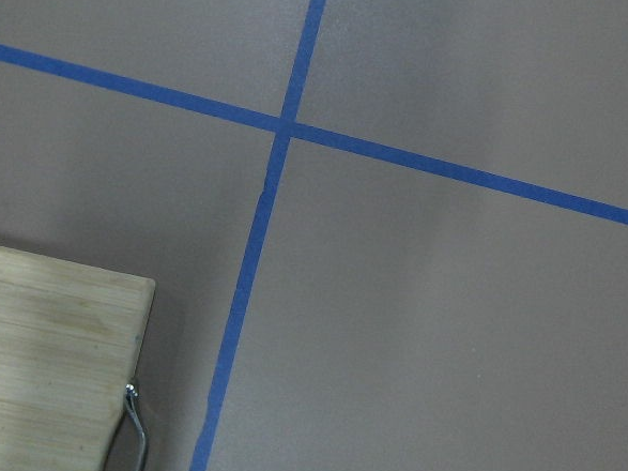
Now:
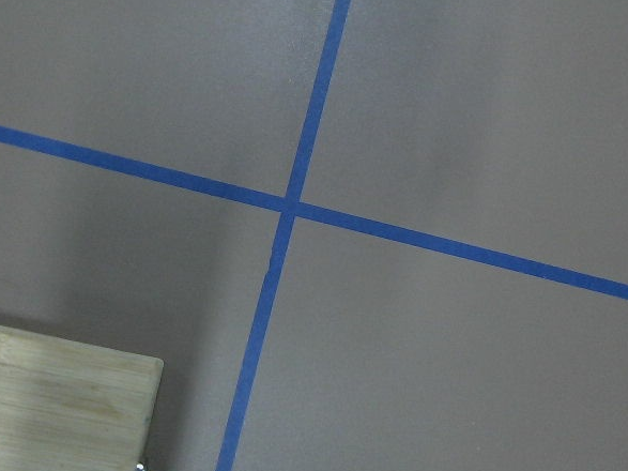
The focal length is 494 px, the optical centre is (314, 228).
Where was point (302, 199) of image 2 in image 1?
[297, 120]
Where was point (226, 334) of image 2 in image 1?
[220, 256]
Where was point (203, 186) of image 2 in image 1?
[197, 106]
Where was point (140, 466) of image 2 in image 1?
[130, 386]
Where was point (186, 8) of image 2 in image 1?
out of view
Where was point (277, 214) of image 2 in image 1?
[272, 134]
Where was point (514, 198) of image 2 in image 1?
[512, 121]
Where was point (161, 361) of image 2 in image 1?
[152, 280]
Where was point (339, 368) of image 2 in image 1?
[336, 292]
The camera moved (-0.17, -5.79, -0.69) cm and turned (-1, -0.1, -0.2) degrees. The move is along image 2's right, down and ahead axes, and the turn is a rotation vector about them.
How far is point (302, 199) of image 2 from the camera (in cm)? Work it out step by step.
Match in image 1: (297, 120)
Lens distortion: small
Without the rotation = (297, 120) rotated by (1, 0.1, 0.2) degrees = (298, 111)
Shift in y = 111 − 199 = -88 px
Pixels from centre = 111 − 228 = -117 px
Depth = (focal length × move down − pixels from centre × move ahead) / shift = (494 × (-5.79) − (-117) × (-0.69)) / (-88) = (-2860.26 − 80.73) / (-88) = -2940.99 / (-88) = 33.4 cm
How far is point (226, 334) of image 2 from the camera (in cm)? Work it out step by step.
Match in image 1: (220, 256)
Lens distortion: small
Without the rotation = (220, 256) rotated by (1, 0.1, 0.2) degrees = (221, 247)
Shift in y = 247 − 334 = -87 px
Pixels from centre = 247 − 228 = 19 px
Depth = (focal length × move down − pixels from centre × move ahead) / shift = (494 × (-5.79) − 19 × (-0.69)) / (-87) = (-2860.26 − (-13.11)) / (-87) = -2847.15 / (-87) = 32.7 cm
